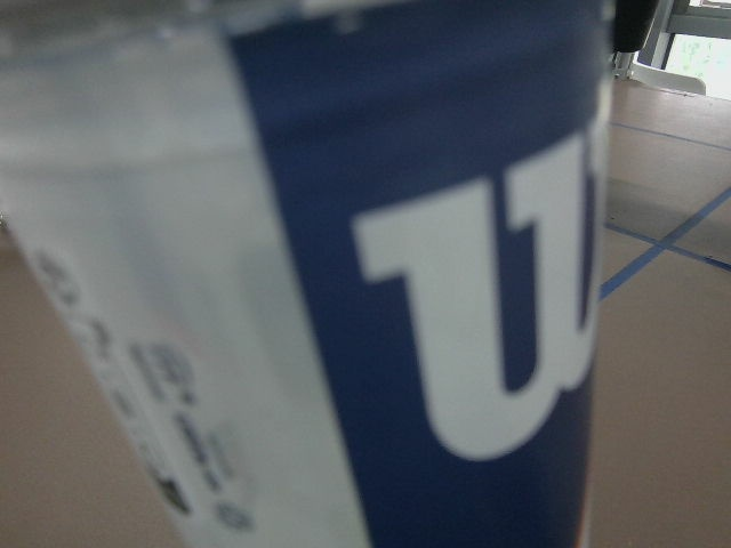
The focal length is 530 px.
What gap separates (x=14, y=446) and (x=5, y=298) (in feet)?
0.497

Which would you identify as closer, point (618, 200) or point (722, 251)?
point (722, 251)

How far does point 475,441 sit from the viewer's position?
0.419 feet

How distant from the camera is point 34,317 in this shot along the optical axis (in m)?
0.354

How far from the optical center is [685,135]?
811mm

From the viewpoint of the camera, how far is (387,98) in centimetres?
11.2

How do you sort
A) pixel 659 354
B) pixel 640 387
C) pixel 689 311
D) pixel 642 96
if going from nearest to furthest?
1. pixel 640 387
2. pixel 659 354
3. pixel 689 311
4. pixel 642 96

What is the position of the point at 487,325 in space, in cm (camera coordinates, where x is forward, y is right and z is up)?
(12.5, 2.9, -1.2)

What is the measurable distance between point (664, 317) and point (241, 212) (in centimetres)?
36.5

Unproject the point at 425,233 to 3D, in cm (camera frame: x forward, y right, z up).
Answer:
(11.5, 1.3, 0.9)

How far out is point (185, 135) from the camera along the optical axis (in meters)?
0.114

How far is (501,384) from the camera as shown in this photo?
13.2 cm

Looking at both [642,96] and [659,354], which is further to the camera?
[642,96]

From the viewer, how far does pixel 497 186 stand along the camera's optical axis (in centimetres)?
13.0

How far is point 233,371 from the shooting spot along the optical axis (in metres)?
0.124

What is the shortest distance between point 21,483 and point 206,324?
16.3 centimetres

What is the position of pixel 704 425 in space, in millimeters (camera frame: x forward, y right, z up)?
(293, 188, -83)

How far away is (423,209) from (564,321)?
7.2 centimetres

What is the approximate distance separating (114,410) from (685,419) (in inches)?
12.23

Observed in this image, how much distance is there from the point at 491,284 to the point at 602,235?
416mm

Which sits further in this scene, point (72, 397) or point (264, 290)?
point (72, 397)

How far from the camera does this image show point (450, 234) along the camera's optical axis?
0.118 metres

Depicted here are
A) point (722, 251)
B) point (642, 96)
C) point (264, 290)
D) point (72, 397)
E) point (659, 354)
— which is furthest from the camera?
point (642, 96)
